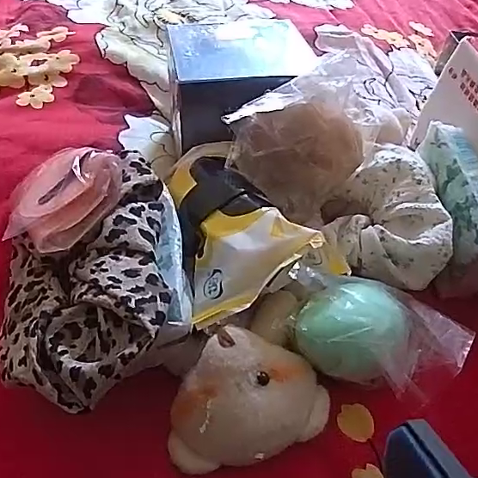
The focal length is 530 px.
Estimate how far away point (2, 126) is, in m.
0.291
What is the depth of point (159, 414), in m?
0.201
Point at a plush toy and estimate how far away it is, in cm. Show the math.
Pixel: (245, 399)
Edge pixels: (222, 467), (281, 347)
Size in the image = sqrt((281 - 222)^2 + (467 - 347)^2) = 134 px
Actual size: about 4.9 cm
Depth = focal length * actual size / size in the image = 530 * 4.9 / 134 = 19.4 cm
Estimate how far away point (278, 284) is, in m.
0.196
